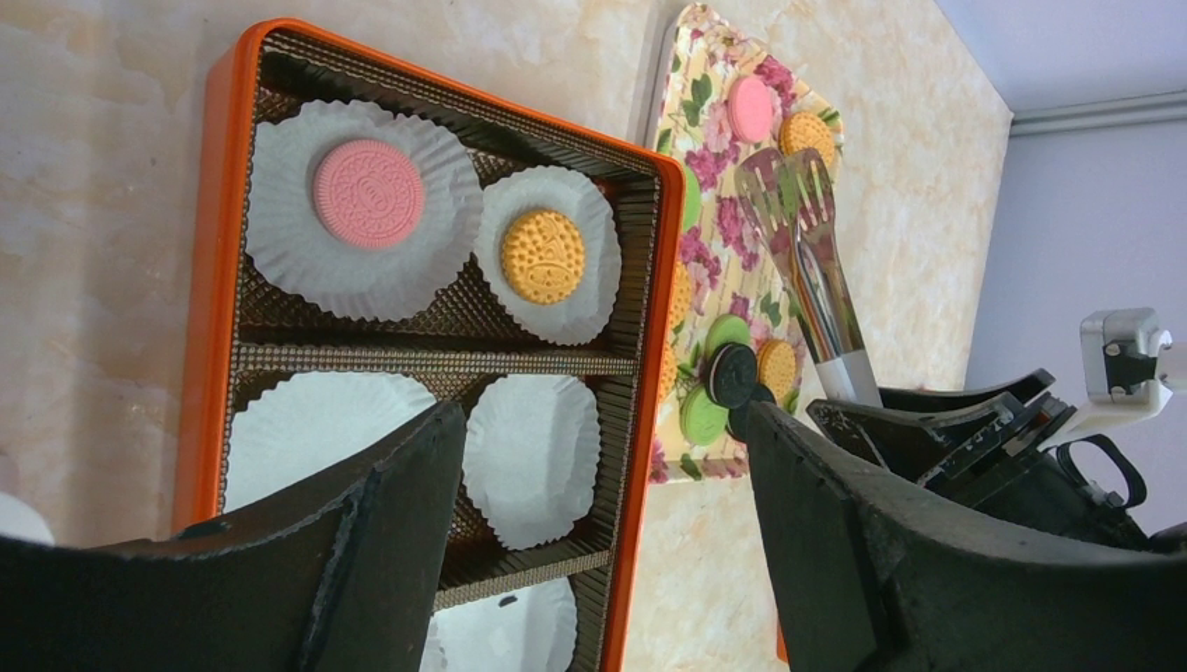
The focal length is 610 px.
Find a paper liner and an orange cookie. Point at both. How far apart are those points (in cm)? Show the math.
Paper liner: at (364, 283), depth ≈ 25.6 cm
Orange cookie: at (542, 241), depth ≈ 30.6 cm
Offset across the image ≈ 7.5 cm
Depth offset = 30.6 - 25.6 = 5.0 cm
Distance = √(offset across the image² + depth offset²) = √(7.5² + 5.0²) = 9.0 cm
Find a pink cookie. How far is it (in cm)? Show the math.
Position in the image: (368, 189)
Opposite edges: (314, 194), (423, 194)
Apparent size = 423 - 314 = 109 px
True size ≈ 4.4 cm
Distance = focal length × true size / apparent size = 610 × 4.4 / 109 = 24.6 cm
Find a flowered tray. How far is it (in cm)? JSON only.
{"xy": [710, 55], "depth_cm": 39.3}
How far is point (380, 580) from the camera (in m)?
0.10
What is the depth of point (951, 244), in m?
0.73
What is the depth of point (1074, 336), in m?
0.80
